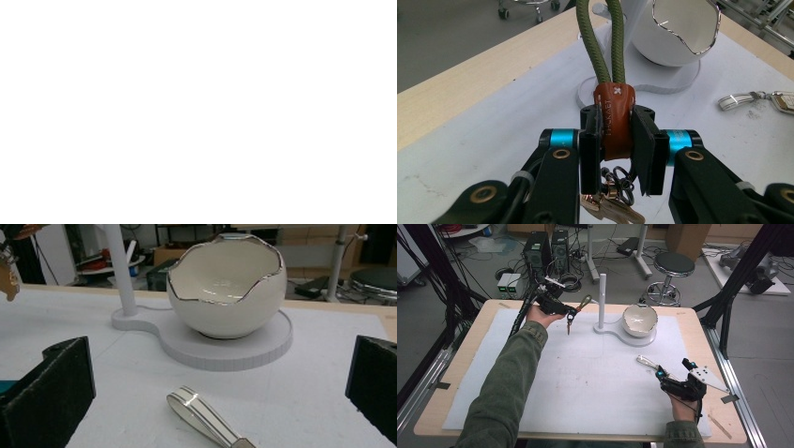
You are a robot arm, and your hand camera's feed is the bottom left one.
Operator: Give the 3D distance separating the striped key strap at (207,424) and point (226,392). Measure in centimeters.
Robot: The real-world distance between the striped key strap at (207,424) and point (226,392) is approximately 5.5 centimeters.
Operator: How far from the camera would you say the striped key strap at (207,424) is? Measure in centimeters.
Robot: The camera sees the striped key strap at (207,424) at a depth of 20.4 centimeters.
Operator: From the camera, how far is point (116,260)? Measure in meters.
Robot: The estimated depth of point (116,260) from the camera is 0.353 meters.
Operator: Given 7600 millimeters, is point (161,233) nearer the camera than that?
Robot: Yes
